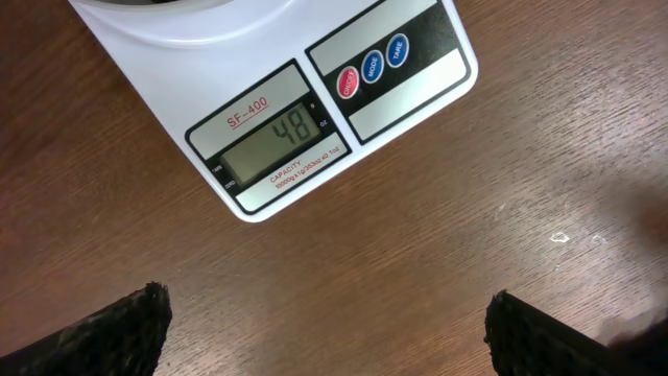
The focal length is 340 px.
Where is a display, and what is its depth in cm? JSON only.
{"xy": [290, 130], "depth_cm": 17.5}
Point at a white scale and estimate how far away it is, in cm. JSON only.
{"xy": [282, 84], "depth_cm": 16.7}
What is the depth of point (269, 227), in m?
0.21
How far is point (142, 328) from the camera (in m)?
0.09
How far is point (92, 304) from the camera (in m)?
0.21
